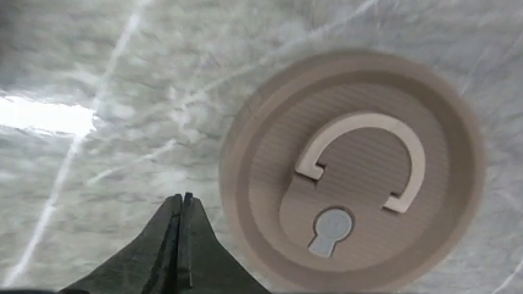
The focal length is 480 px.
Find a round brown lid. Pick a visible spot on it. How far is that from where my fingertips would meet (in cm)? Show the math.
Where the fingertips would meet: at (182, 209), depth: about 14.9 cm
Round brown lid: at (354, 165), depth: about 20.5 cm
Forward = object depth - fingertip depth = 20.5 - 14.9 = 5.6 cm
Right of the fingertips: about 7.2 cm
Down from the fingertips: about -1.2 cm
Straight-line distance = sqrt(forward^2 + right^2 + down^2) = sqrt(5.6^2 + 7.2^2 + (-1.2)^2) = 9.2 cm
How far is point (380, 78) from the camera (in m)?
0.194
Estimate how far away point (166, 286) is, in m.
0.084
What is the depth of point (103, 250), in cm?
23.5
